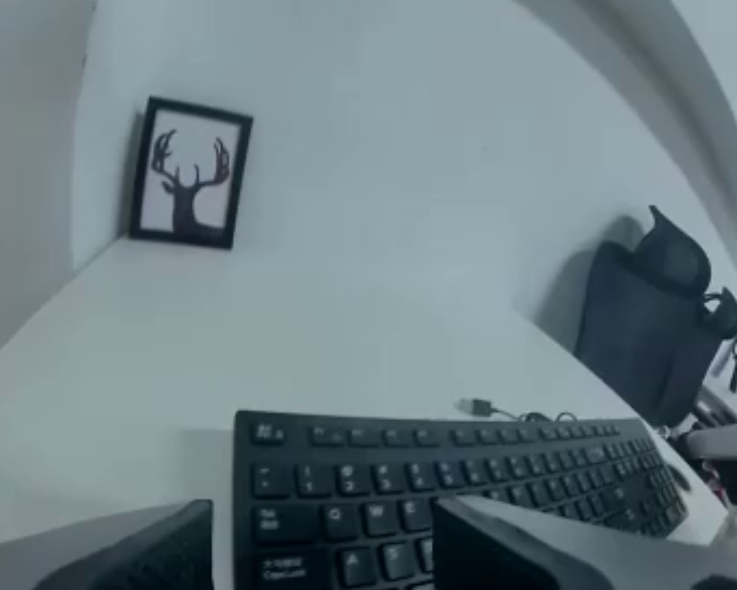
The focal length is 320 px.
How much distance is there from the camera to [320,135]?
0.492m

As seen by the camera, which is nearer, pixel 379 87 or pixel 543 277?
pixel 379 87

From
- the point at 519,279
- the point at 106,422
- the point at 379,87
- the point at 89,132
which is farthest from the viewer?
the point at 519,279

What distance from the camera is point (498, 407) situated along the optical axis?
317mm

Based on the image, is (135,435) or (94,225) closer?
(135,435)

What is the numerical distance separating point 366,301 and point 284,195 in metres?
0.221

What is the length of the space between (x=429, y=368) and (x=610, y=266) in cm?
66.6

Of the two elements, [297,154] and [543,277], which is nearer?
[297,154]

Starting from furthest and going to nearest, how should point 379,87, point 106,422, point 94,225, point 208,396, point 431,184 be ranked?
point 431,184 → point 379,87 → point 94,225 → point 208,396 → point 106,422

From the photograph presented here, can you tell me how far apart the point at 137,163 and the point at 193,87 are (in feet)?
0.451

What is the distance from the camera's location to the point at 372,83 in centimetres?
48.3

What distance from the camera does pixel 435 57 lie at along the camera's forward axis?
0.494 m

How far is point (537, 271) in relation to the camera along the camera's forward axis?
2.493ft

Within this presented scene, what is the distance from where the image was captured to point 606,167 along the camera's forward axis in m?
0.698

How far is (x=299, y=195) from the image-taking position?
51.9cm

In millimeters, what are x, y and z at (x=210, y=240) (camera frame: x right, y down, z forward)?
(-232, -86, 454)

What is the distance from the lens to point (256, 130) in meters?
0.457

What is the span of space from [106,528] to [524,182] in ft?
2.499

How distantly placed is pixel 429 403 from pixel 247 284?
25.5 cm

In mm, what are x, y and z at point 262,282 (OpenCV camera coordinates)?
(-135, -19, 405)

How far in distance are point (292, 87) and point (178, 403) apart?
46.8 centimetres

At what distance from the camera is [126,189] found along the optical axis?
38.3 centimetres

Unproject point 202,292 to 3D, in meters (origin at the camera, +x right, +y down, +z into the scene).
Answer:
(-0.180, -0.006, 0.328)
